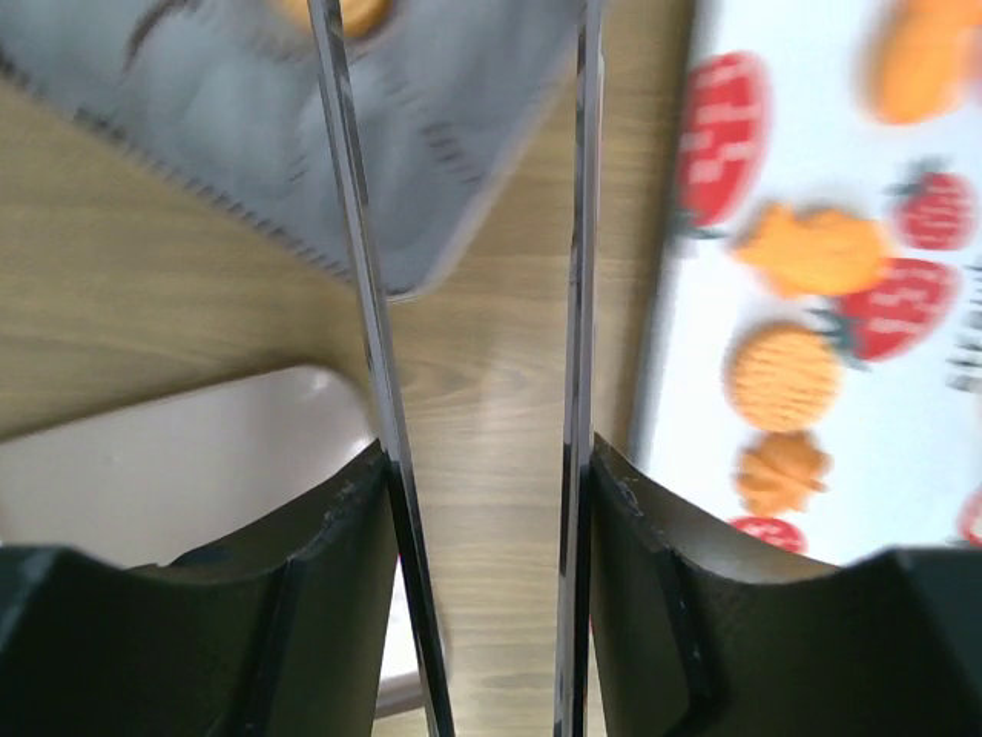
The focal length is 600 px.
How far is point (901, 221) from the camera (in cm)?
26.1
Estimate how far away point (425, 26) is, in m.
0.221
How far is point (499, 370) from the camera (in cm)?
26.9
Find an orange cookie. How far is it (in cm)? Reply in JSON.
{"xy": [783, 380], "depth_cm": 26.4}
